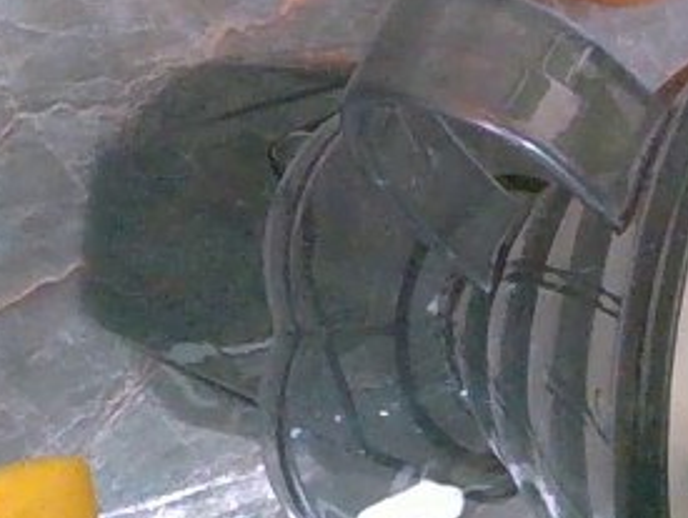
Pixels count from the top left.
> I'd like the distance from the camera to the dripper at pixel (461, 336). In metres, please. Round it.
0.16 m
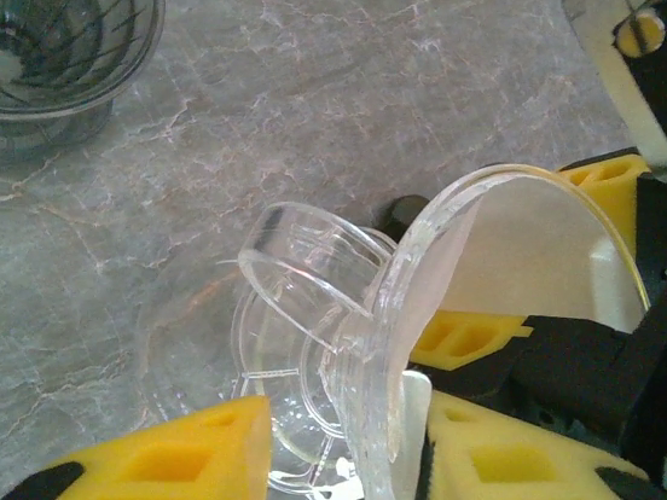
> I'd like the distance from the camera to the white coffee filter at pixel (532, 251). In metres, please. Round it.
0.13 m
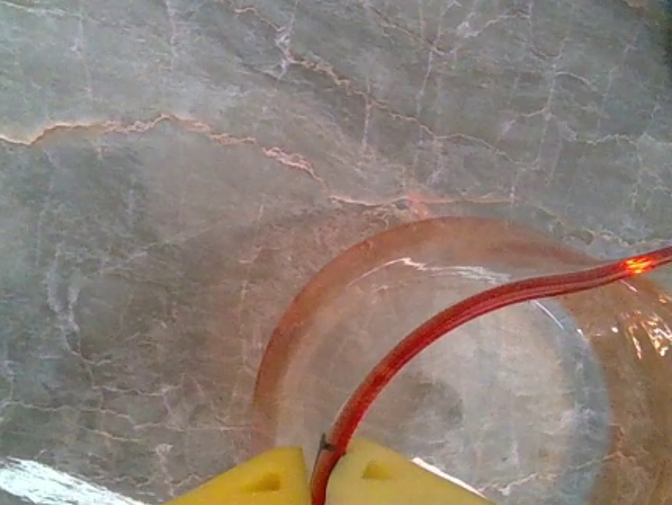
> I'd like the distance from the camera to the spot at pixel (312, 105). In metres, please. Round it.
0.17 m
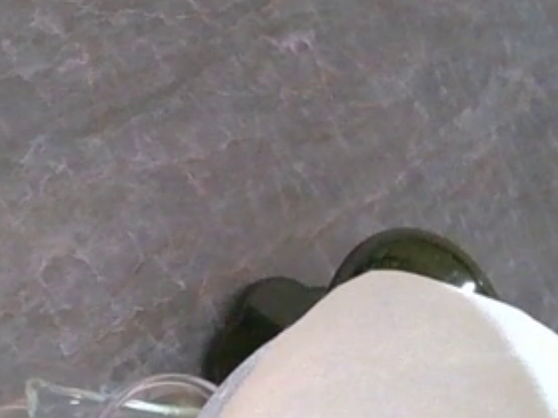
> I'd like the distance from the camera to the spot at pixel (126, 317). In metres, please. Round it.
0.32 m
